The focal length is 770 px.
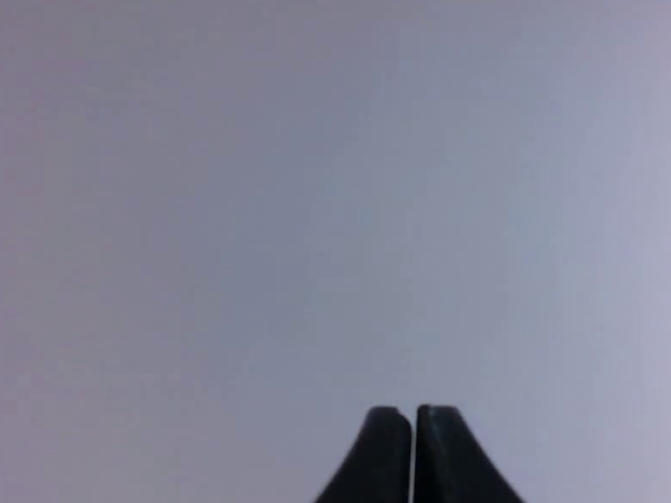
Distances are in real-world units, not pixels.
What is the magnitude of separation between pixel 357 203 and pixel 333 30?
3.10 inches

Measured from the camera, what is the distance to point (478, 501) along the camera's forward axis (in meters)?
0.08

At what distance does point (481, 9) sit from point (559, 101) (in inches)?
2.15

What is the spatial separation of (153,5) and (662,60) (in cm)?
22.8

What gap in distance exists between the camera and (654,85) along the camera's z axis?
1.111 ft

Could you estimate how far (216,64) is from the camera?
344mm

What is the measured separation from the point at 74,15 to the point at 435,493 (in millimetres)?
315

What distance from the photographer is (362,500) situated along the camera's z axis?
0.09 m

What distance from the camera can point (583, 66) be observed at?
1.117ft

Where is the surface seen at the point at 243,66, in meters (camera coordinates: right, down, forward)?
(-0.040, -0.081, 0.343)

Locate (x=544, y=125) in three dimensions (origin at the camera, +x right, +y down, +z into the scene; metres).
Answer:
(0.093, -0.056, 0.337)

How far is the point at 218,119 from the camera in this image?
34.0cm

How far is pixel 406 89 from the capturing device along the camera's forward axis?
341mm

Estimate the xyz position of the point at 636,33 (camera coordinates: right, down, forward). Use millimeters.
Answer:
(136, -99, 342)

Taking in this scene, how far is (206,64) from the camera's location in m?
0.34

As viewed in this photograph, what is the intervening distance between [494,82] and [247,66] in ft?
0.36

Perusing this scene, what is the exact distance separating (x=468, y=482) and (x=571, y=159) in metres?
0.27

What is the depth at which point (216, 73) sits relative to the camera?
0.34m
